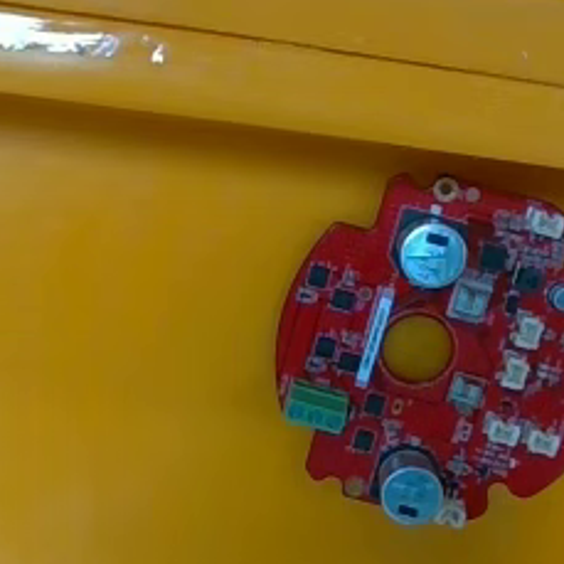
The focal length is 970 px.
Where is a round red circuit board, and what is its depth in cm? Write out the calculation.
Pixel: (535, 363)
Opposite edges: (393, 516), (501, 192)
Size in pixels = √((501 - 393)² + (516 - 192)²) = 342 px
Physical size ≈ 8.9 cm
Distance from the camera = focal length · physical size / size in pixels = 970 · 8.9 / 342 = 25.2 cm
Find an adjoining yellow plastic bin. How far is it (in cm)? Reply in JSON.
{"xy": [23, 55], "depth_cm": 17.6}
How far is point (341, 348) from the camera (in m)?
0.26
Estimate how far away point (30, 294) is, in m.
0.26
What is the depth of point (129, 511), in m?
0.28
